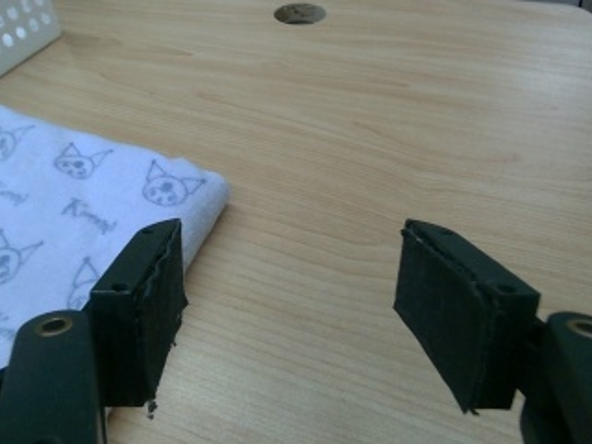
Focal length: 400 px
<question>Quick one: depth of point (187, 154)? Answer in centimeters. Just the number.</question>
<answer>24.6</answer>
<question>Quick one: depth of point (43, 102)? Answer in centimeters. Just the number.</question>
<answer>28.2</answer>
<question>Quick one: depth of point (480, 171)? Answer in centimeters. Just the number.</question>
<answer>24.2</answer>
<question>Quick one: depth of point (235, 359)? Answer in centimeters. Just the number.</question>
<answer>16.3</answer>
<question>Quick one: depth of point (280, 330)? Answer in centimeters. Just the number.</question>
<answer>17.2</answer>
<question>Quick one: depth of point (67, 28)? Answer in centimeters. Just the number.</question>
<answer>36.5</answer>
